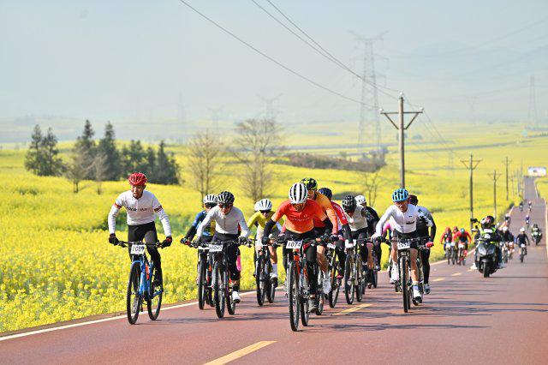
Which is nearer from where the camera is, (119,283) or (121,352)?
(121,352)

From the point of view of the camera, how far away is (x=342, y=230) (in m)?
14.2

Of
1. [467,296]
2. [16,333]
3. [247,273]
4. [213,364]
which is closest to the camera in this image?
[213,364]

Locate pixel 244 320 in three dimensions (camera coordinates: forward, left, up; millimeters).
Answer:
(13484, 434, -2030)

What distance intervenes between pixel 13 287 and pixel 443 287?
406 inches

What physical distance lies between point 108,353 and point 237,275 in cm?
486

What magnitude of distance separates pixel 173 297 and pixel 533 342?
8.75 m

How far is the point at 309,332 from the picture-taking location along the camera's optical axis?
11.9 metres

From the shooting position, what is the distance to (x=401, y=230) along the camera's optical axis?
15.1m

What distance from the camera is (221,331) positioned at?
12.2 m

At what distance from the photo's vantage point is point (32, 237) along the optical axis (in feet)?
118

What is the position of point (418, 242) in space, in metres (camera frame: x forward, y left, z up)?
(15.08, -2.37, -0.99)

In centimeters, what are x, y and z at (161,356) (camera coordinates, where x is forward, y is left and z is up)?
(991, 121, -187)

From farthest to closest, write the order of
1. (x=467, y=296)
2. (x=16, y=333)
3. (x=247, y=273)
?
(x=247, y=273), (x=467, y=296), (x=16, y=333)

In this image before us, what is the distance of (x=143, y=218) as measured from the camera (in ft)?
44.5

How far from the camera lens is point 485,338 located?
447 inches

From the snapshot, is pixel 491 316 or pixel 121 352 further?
pixel 491 316

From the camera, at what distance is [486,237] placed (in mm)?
26781

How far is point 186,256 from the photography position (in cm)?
2719

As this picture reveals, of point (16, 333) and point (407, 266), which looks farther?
point (407, 266)

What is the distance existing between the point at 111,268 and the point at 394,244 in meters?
10.1

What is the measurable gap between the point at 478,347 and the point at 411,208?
4.85 m

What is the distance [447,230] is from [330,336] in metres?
34.4
